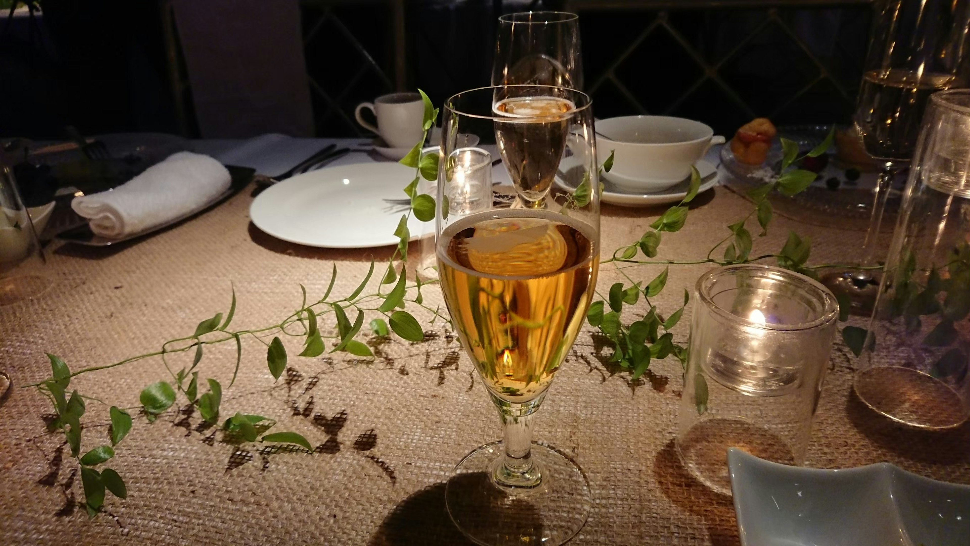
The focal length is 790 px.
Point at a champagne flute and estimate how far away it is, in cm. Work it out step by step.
Pixel: (538, 49)
Edge pixels: (495, 48), (580, 50)
Apparent size = √((580 - 495)² + (50 - 48)²) = 85 px
Physical size ≈ 5.9 cm
Distance from the camera = focal length × physical size / apparent size = 790 × 5.9 / 85 = 54.8 cm
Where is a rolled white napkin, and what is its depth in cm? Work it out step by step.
Pixel: (154, 196)
Edge pixels: (90, 219), (228, 171)
Apparent size = √((228 - 90)² + (219 - 171)²) = 146 px
Physical size ≈ 11.1 cm
Distance from the camera = focal length × physical size / apparent size = 790 × 11.1 / 146 = 60.1 cm
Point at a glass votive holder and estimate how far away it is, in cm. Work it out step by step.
Pixel: (753, 368)
Edge pixels: (718, 492), (782, 269)
Apparent size = √((782 - 718)² + (492 - 269)²) = 232 px
Physical size ≈ 11.1 cm
Distance from the camera = focal length × physical size / apparent size = 790 × 11.1 / 232 = 37.8 cm
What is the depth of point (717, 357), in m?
0.38
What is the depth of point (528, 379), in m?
0.36
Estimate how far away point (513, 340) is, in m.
0.34
